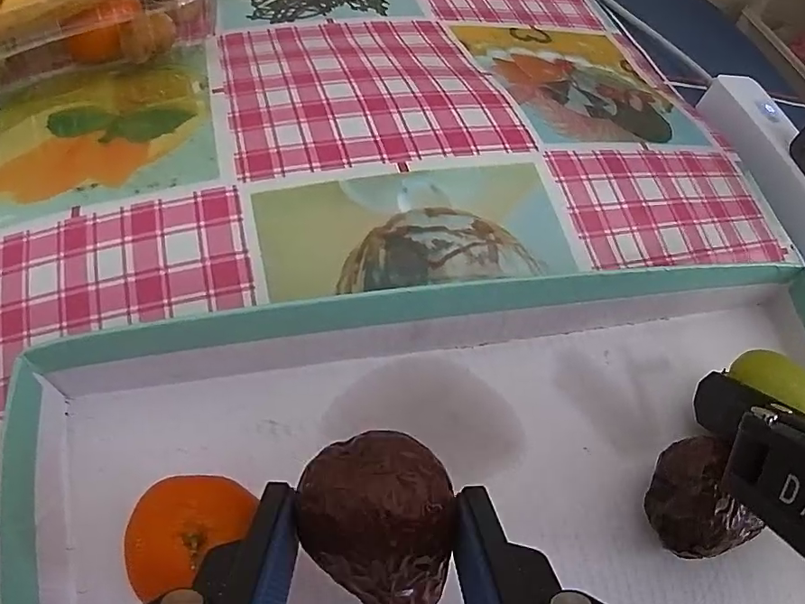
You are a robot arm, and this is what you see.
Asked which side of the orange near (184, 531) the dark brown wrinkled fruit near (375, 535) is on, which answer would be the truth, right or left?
right
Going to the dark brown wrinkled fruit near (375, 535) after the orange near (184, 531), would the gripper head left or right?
right
